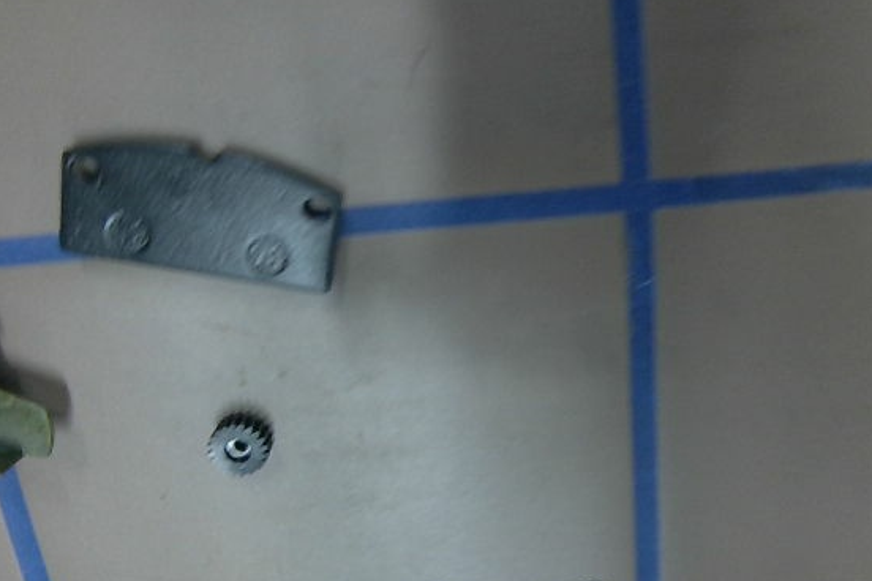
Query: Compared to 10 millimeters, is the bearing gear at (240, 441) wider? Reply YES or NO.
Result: YES
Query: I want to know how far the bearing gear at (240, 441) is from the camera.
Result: 270 millimeters
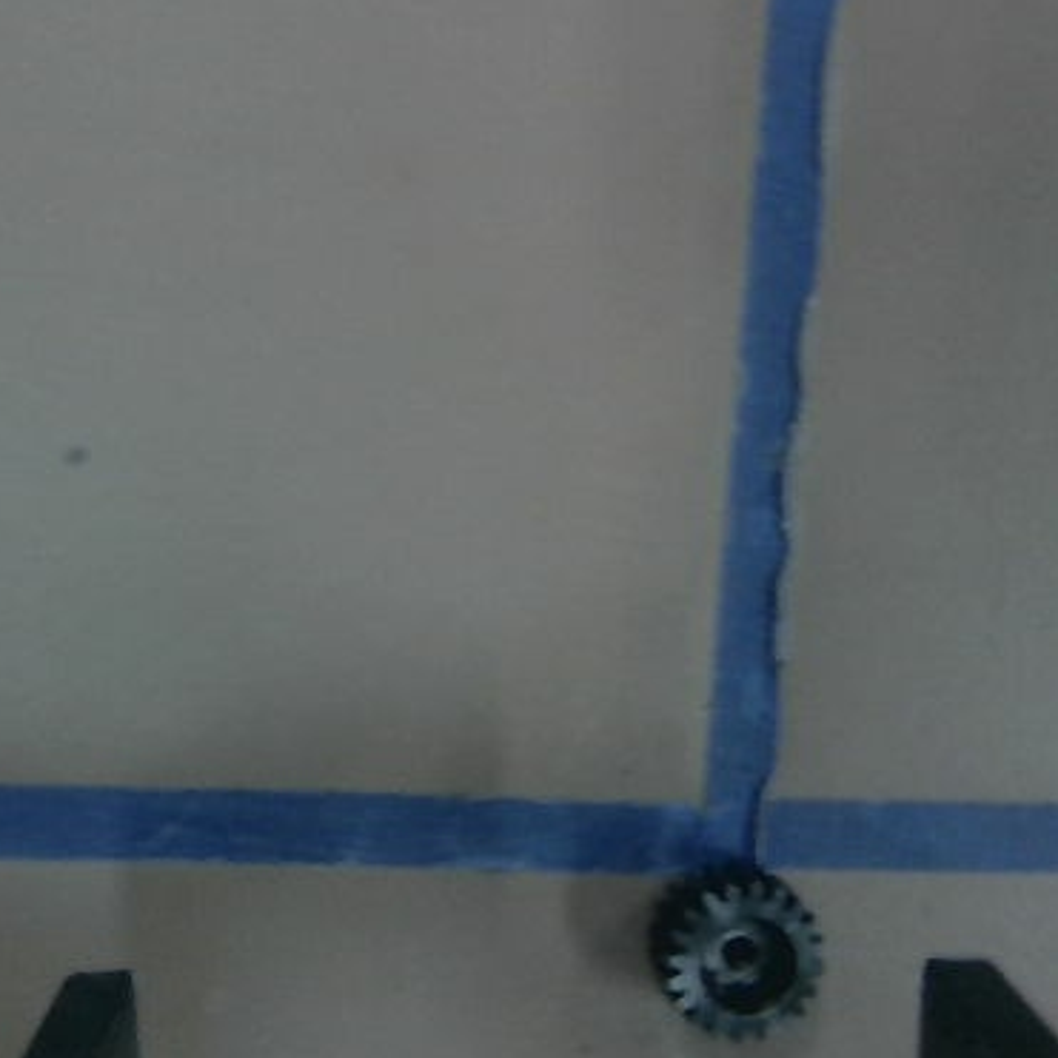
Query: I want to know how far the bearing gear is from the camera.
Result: 179 millimeters
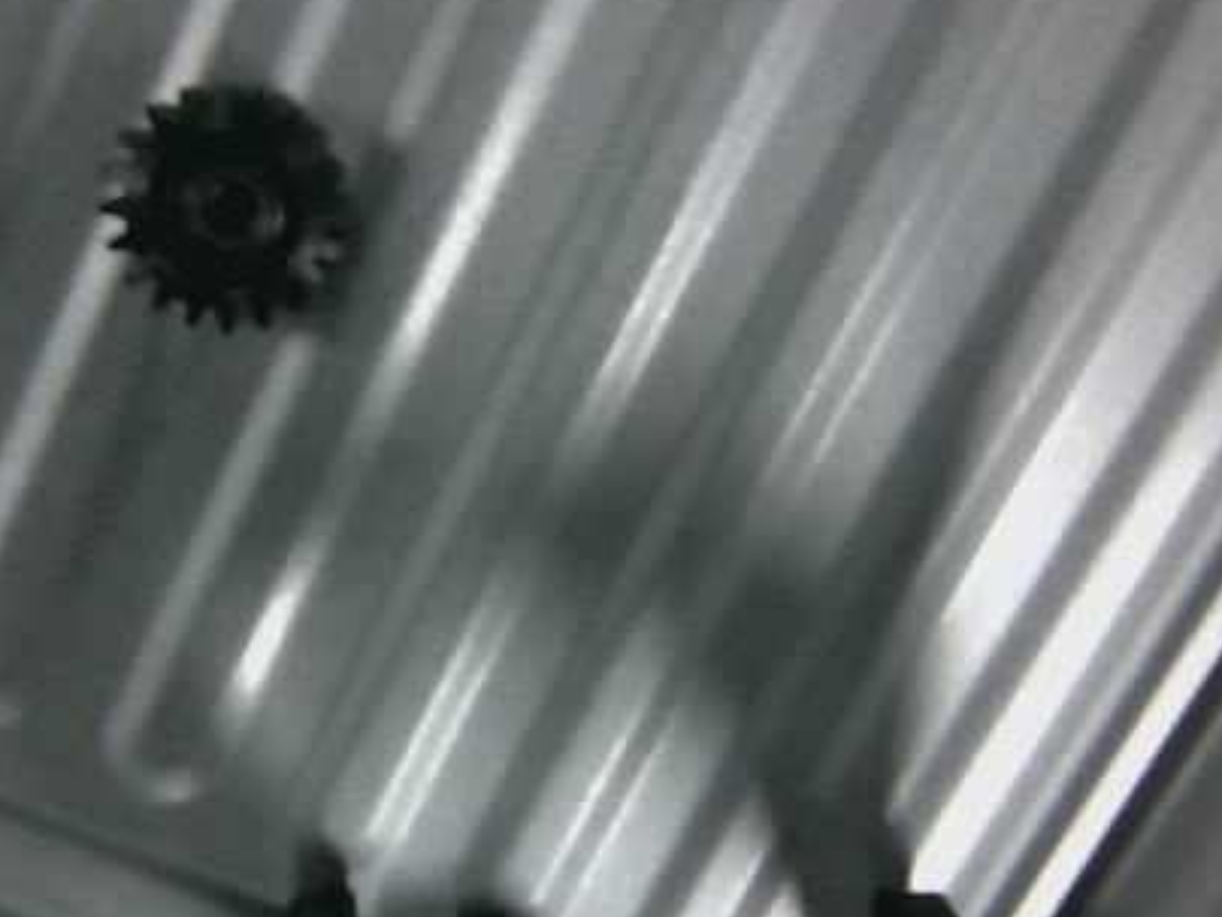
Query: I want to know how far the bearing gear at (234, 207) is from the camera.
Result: 122 millimeters
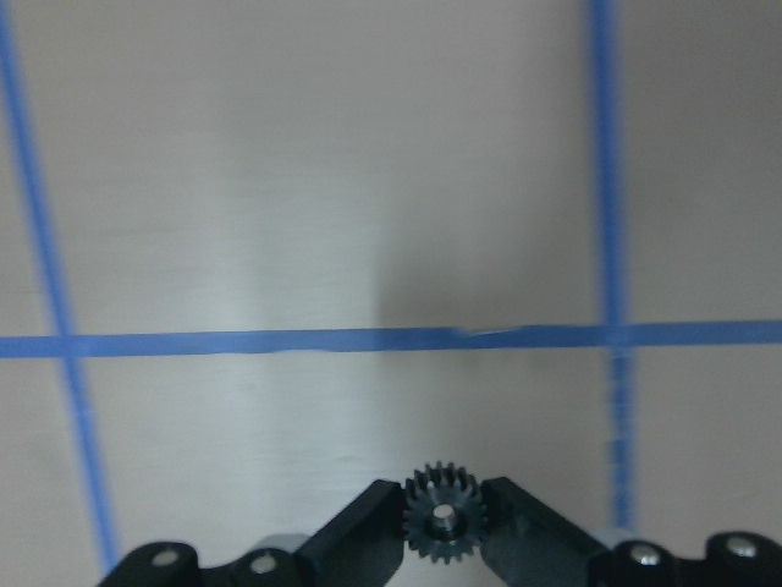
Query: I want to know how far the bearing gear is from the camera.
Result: 134 millimeters
